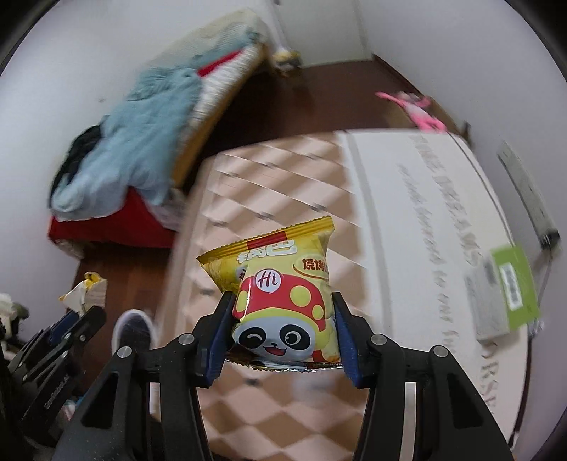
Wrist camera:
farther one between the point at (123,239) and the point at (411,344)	The point at (123,239)
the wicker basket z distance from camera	Not in this picture
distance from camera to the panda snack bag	94 mm
